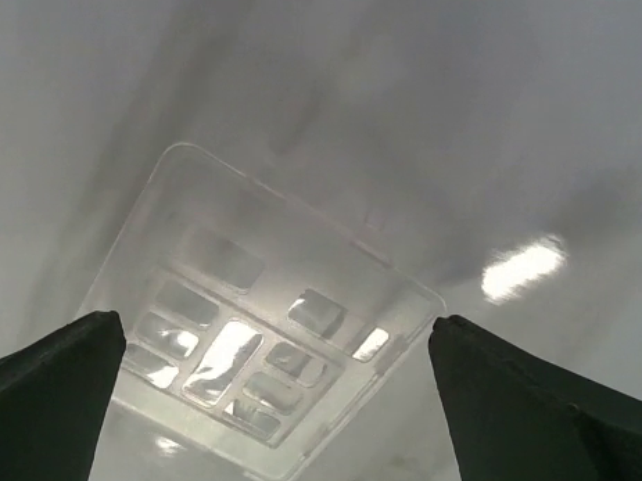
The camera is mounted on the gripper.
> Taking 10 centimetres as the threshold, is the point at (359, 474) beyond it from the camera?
Yes.
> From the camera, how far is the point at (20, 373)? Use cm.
About 9.5 centimetres.
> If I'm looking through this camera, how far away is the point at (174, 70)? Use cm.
About 15.0 centimetres.
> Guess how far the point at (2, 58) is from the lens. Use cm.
About 15.3 centimetres.
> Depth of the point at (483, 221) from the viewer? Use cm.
About 15.7 centimetres.
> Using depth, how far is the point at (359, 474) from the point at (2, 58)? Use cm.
About 17.9 centimetres.
